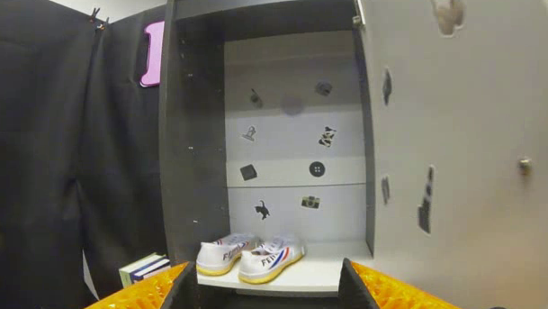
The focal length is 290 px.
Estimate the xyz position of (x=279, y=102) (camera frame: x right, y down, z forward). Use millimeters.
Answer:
(14, -151, 733)

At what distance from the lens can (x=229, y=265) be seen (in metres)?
0.510

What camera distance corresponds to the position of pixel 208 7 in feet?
1.651

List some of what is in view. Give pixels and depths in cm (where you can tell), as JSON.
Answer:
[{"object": "shoes", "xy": [249, 257], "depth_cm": 50.2}, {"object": "cabinet", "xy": [193, 130], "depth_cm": 57.3}, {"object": "small knob", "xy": [525, 166]}]

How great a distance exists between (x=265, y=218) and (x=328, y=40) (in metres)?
0.551

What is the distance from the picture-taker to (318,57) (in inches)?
28.10

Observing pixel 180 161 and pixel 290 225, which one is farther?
pixel 290 225

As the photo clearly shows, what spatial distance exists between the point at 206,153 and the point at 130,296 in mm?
540

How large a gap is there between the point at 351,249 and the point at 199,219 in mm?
345

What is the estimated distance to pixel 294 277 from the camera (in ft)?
1.623

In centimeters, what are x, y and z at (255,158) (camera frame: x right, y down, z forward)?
(-4.8, 1.0, 74.3)

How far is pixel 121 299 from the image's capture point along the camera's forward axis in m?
0.097

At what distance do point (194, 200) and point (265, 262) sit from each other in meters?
0.193

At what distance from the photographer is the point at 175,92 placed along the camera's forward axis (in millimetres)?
504

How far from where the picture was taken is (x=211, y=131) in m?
0.669

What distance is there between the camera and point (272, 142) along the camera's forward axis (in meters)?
0.735

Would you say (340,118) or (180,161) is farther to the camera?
(340,118)
